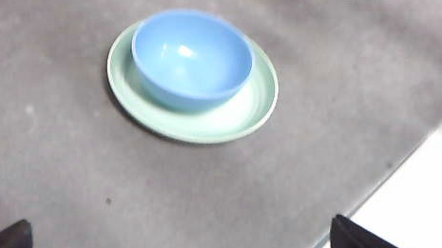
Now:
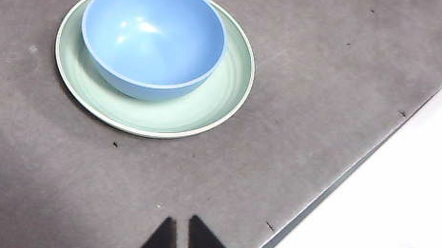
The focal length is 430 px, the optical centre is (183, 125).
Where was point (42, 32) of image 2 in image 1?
[38, 93]
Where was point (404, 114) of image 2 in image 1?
[391, 166]
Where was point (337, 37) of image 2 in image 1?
[322, 92]
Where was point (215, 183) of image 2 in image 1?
[208, 240]
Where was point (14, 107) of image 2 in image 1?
[10, 167]
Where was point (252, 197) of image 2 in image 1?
out of view
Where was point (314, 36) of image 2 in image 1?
[300, 92]
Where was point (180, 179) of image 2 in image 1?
[173, 235]
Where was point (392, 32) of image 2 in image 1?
[374, 87]
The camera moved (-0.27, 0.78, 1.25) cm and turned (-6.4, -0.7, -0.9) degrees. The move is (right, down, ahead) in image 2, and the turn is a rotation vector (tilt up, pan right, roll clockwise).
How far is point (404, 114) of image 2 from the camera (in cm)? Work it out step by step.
Same point in image 1: (391, 166)
Lens distortion: small
With the camera's turn undone = (391, 166) rotated by (6.4, 0.7, 0.9) degrees = (396, 121)
Disparity in x = 396 - 404 = -8 px, too small to triangulate
Depth ~ 48.4 cm
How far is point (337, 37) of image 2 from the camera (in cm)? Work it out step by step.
Same point in image 1: (322, 92)
Lens distortion: small
With the camera's turn undone = (322, 92) rotated by (6.4, 0.7, 0.9) degrees = (331, 45)
Disparity in y = 45 - 37 = 8 px, too small to triangulate
Depth ~ 52.9 cm
